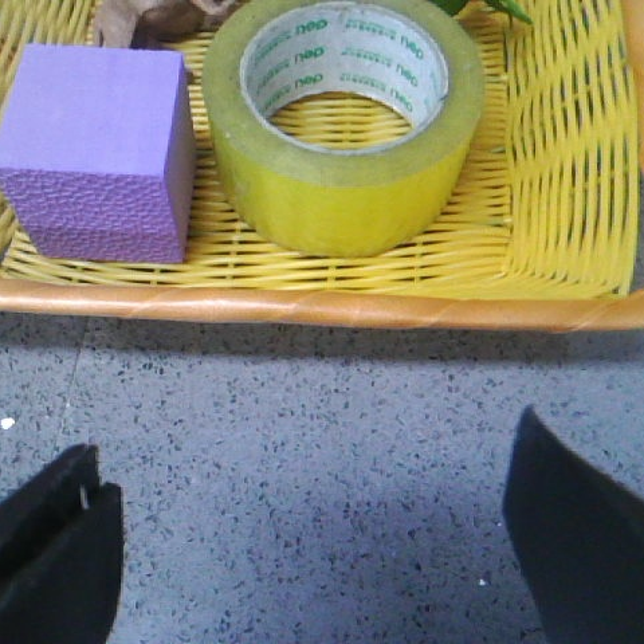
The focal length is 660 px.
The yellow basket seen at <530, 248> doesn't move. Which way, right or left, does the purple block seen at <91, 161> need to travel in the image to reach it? right
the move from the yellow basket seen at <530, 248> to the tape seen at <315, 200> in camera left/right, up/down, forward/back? 8.7 cm to the left; 1.6 cm up; 2.2 cm back
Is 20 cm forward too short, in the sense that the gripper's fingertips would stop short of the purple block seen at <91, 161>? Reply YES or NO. NO
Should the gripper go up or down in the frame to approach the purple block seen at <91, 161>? up
